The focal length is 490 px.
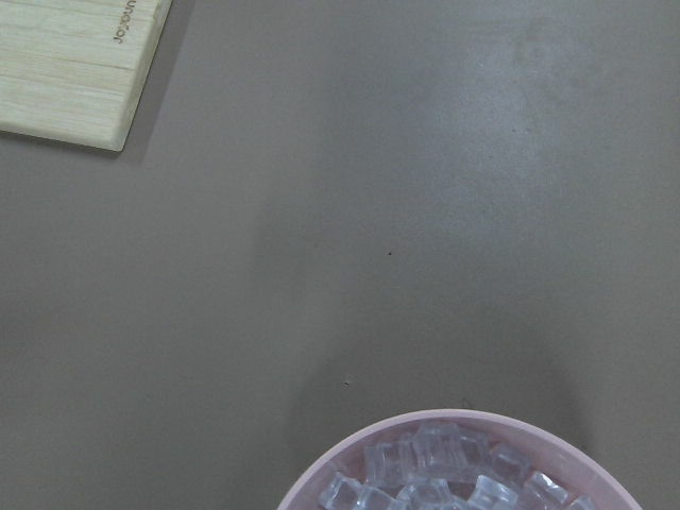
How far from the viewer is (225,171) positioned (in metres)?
0.384

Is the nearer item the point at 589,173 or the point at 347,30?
the point at 589,173

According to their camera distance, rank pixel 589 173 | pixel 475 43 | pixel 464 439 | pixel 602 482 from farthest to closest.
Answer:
pixel 475 43 → pixel 589 173 → pixel 464 439 → pixel 602 482

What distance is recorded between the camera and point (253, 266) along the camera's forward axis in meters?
0.365

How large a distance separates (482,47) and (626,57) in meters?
0.106

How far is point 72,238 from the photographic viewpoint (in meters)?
0.387

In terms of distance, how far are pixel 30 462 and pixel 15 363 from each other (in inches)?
2.88

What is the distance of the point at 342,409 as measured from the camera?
33.7cm

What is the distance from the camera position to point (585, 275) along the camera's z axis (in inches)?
13.30

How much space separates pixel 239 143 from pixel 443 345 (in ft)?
0.717

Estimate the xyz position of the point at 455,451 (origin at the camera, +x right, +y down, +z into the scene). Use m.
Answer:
(0.063, 0.110, 0.273)

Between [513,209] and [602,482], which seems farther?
[513,209]

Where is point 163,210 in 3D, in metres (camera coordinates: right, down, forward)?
(-0.139, -0.033, 0.383)

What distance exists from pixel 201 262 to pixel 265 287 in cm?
5.4

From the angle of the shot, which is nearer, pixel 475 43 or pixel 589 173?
pixel 589 173

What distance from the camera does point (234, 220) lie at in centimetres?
37.5

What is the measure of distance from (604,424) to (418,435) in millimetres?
135

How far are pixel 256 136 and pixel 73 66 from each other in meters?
0.166

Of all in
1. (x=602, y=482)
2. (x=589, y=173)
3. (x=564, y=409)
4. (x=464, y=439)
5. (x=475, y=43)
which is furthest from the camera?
(x=475, y=43)

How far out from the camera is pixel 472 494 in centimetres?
26.5

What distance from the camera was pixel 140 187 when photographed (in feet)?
1.279

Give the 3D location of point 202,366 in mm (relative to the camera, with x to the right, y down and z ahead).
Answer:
(-100, 81, 354)

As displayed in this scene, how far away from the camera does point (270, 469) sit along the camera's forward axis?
0.333m
